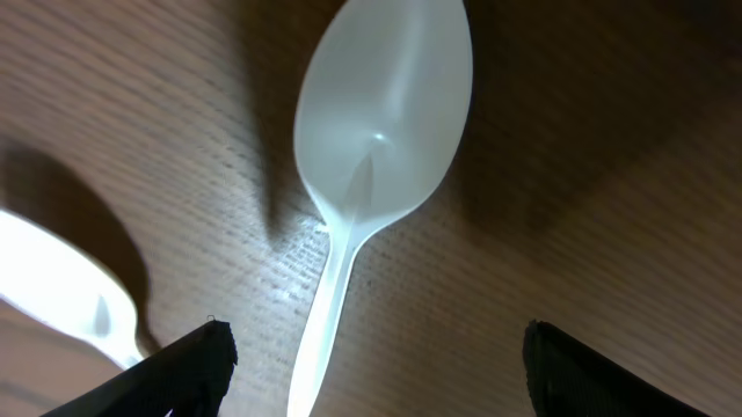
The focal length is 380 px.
What does the arm have to do, in the gripper's frame, to bring its fingertips to the spoon located at (x=385, y=96) (cm)?
Right by 0.3 centimetres, up by 5.7 centimetres and forward by 2.0 centimetres

